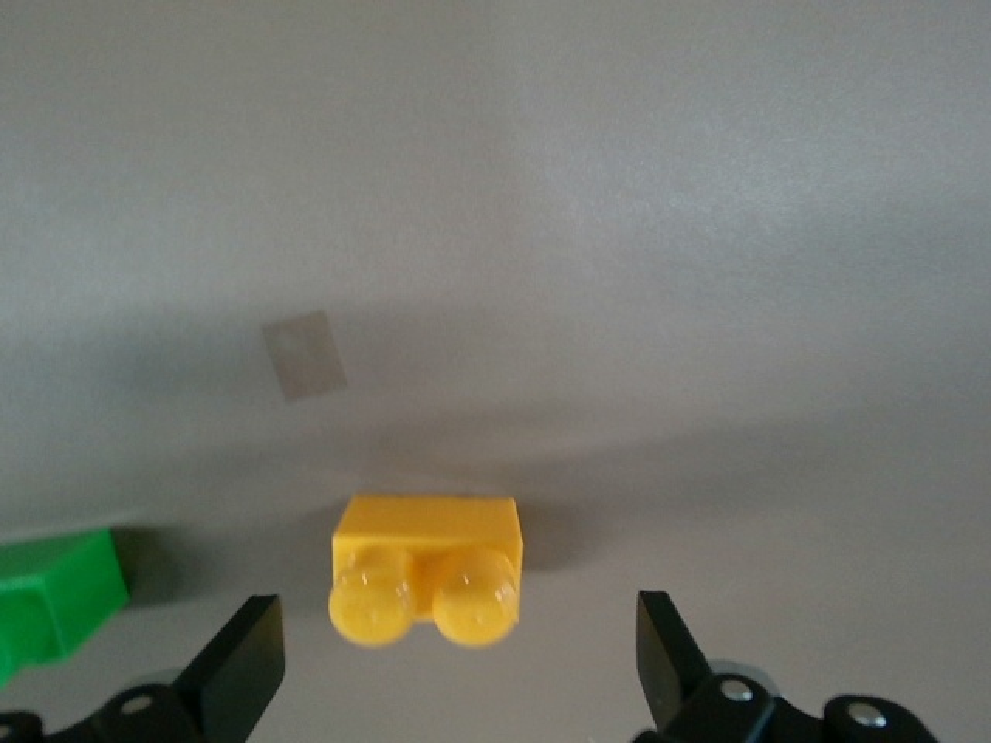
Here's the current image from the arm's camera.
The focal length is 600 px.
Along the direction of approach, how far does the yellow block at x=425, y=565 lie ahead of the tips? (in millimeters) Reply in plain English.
The forward offset of the yellow block at x=425, y=565 from the gripper's fingertips along the gripper's axis is 37 millimeters.
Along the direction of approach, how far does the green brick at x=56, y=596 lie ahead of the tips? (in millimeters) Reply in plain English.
The forward offset of the green brick at x=56, y=596 from the gripper's fingertips along the gripper's axis is 30 millimeters.
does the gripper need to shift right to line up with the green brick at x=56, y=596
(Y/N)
N
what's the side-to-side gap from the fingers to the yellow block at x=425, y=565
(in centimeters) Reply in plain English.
The sideways correction needed to align the end effector with the yellow block at x=425, y=565 is 1.5 centimeters left.
